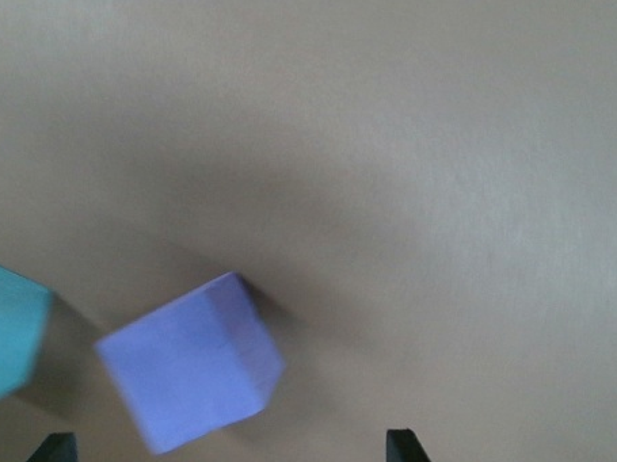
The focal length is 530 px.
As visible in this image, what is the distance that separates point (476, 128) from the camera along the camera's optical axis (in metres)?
0.260

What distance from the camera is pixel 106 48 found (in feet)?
0.895

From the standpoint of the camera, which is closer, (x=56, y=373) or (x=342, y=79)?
(x=342, y=79)

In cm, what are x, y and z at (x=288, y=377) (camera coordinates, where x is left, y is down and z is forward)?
(1.1, 7.9, 27.9)

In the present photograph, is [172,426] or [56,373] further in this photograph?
[56,373]

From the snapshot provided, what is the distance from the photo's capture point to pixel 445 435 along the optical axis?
0.275 m

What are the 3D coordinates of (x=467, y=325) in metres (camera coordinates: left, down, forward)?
(-0.079, 0.048, 0.269)

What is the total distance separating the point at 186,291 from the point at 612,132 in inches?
8.78

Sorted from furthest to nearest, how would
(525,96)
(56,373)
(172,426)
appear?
(56,373) → (525,96) → (172,426)

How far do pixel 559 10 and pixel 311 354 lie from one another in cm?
20.4

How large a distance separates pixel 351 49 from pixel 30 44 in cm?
17.3

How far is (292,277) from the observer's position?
275 millimetres

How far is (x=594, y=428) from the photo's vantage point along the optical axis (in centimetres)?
26.8

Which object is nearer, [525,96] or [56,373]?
[525,96]

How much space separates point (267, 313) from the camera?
27.8 cm

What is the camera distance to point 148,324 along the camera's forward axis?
0.218 metres

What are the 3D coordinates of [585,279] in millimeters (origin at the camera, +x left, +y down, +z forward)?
(-133, 24, 262)

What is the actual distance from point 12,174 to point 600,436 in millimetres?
340

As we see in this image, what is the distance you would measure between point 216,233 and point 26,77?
0.136m

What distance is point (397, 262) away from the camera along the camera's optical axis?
269mm

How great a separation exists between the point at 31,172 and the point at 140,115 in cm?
7.2

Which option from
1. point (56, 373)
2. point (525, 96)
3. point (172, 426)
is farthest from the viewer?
point (56, 373)

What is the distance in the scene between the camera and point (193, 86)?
0.888 ft
